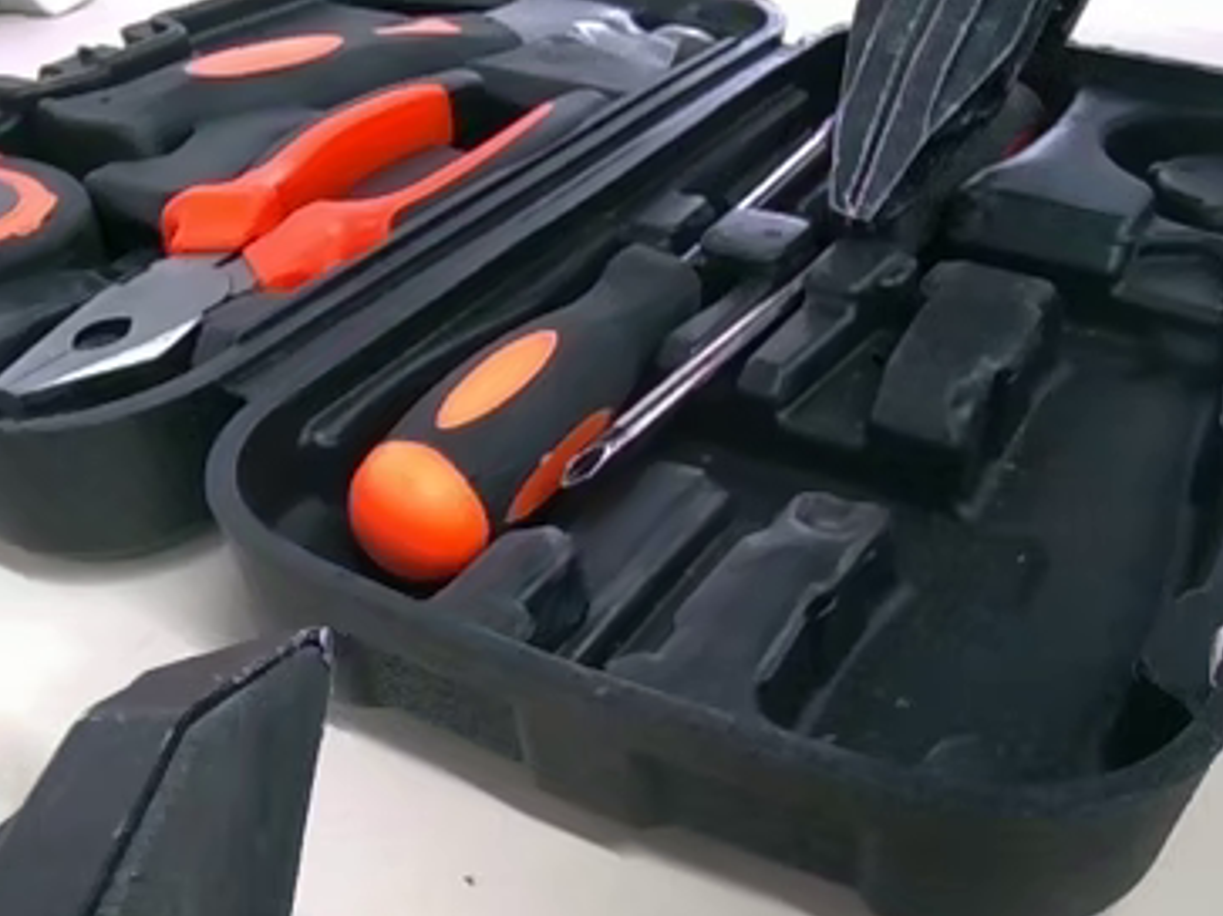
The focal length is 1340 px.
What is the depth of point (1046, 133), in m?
0.29
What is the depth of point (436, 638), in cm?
15.7
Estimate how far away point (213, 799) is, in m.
0.08
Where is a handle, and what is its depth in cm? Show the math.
Pixel: (480, 452)
Opposite edges: (477, 358), (573, 453)
Size in pixels = √((573 - 477)² + (453 - 358)²) = 135 px
True size ≈ 2.1 cm
Depth = focal length × true size / size in pixels = 1340 × 2.1 / 135 = 20.8 cm
